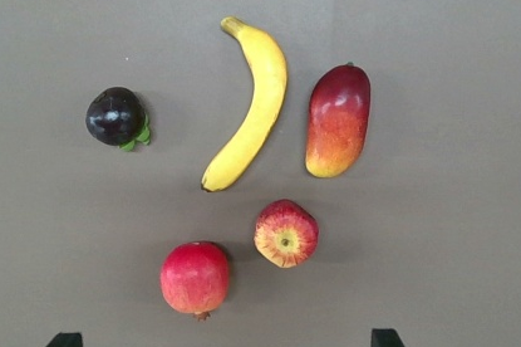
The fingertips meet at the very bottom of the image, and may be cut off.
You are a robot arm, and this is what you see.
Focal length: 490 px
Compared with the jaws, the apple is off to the right.
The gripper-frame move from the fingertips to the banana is 0.1 inches to the right, 3.5 inches up and 14.3 inches forward.
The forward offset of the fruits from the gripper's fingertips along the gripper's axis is 13.7 inches.
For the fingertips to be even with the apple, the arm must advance 13.4 inches.
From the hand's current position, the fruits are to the left.
